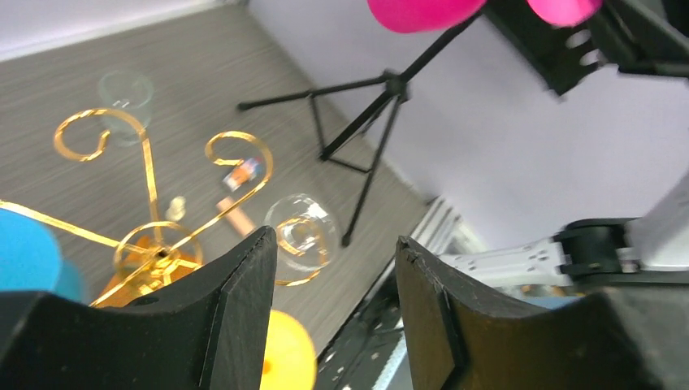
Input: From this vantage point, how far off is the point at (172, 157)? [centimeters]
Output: ~62.6cm
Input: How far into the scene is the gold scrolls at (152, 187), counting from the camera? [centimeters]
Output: ~57.0cm
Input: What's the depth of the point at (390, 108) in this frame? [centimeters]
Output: ~84.8cm
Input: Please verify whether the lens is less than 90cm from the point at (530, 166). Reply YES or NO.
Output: YES
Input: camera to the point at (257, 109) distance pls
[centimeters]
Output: ~76.2cm
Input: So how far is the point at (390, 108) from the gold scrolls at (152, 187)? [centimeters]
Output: ~54.5cm
